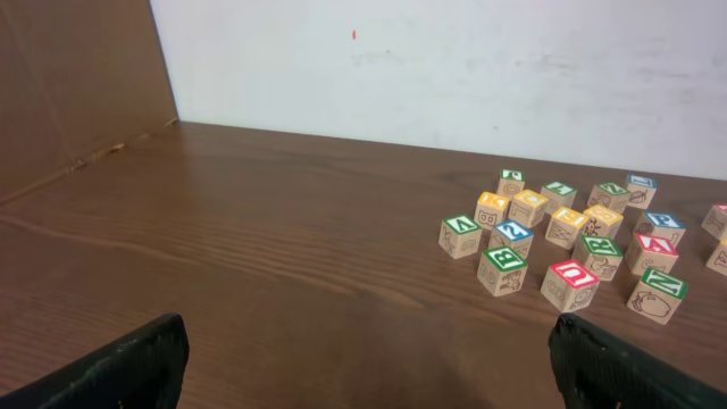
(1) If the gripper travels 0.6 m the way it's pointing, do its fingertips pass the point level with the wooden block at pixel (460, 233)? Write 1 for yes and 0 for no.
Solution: 1
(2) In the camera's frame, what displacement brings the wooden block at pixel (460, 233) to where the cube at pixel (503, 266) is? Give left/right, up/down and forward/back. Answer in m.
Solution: 0.028 m to the right, 0.026 m down and 0.039 m back
